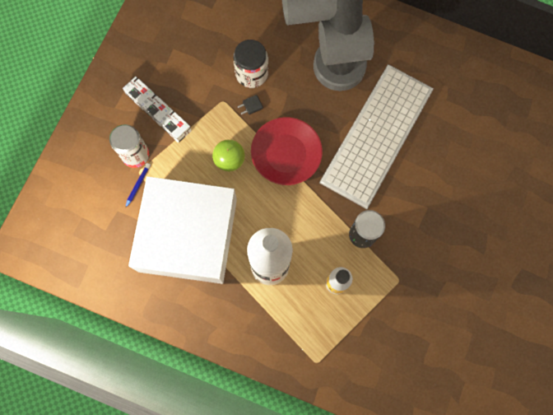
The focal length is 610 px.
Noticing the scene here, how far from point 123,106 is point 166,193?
0.981 ft

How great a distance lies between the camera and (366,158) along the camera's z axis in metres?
1.475

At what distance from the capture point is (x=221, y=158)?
1.420m

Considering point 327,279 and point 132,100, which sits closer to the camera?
point 327,279

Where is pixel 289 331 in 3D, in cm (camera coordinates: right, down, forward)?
(2.9, 28.3, 139.2)

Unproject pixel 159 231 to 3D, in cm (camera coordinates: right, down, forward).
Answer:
(-25.5, 5.3, 134.2)

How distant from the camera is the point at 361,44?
4.502ft

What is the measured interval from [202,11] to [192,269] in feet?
2.257

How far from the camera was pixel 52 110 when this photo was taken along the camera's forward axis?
2.243m

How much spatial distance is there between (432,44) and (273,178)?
553mm

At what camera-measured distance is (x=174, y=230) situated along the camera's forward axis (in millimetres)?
1343

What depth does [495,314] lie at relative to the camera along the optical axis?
1.407m

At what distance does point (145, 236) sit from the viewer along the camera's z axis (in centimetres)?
133.9

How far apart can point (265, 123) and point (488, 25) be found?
2.056ft

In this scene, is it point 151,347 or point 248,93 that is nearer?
point 248,93

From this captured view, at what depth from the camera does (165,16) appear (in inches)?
62.10
